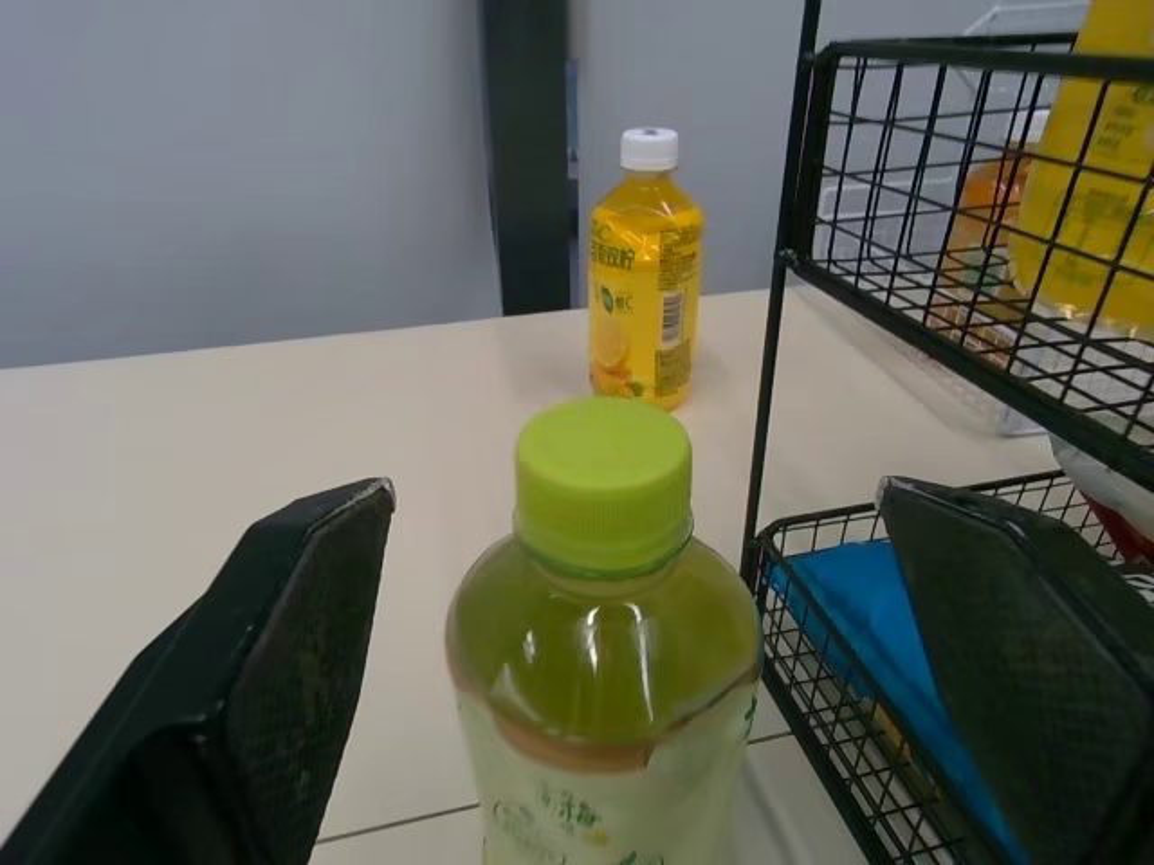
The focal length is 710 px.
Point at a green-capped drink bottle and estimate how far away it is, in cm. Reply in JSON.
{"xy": [603, 665], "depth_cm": 12.1}
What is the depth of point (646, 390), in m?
0.422
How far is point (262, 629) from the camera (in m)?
0.062
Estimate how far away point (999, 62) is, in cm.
13.4
